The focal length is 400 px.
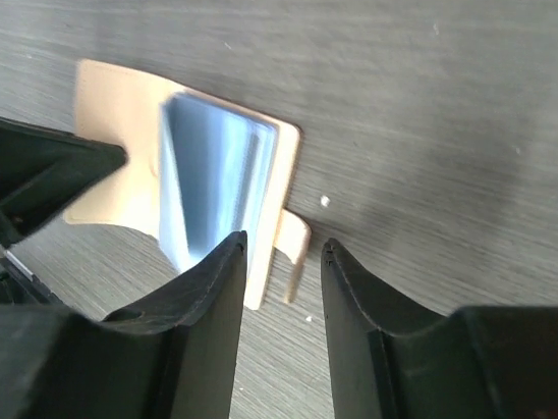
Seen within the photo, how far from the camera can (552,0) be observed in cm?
11.9

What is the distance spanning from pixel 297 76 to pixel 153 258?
0.165 m

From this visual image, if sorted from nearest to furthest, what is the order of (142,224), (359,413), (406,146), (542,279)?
(359,413)
(542,279)
(406,146)
(142,224)

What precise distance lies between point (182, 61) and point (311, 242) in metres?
0.127

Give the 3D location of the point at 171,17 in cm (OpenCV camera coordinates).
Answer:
(-6.2, -11.0, 22.6)

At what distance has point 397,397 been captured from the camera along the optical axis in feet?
0.185

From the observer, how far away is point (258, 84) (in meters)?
0.196

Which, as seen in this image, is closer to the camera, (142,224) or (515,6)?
(515,6)

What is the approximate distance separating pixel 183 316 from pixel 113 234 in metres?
0.254

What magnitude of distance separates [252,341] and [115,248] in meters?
0.141

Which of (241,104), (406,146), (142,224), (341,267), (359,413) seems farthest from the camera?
(142,224)

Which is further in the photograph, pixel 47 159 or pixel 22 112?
pixel 22 112

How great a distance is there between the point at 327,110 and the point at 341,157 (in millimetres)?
22

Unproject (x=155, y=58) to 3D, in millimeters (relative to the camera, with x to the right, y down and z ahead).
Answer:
(-75, -92, 241)

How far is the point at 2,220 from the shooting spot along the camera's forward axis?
0.200 metres

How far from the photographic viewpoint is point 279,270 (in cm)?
20.9

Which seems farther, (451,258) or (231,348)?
(451,258)

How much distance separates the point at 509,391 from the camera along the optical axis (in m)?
0.030

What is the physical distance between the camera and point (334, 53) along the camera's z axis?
16.8 cm

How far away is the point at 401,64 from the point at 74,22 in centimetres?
25.4

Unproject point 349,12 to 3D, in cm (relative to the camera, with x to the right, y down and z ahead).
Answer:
(2.9, -8.1, 16.0)

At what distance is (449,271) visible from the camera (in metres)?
0.155

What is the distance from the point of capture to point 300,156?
188mm
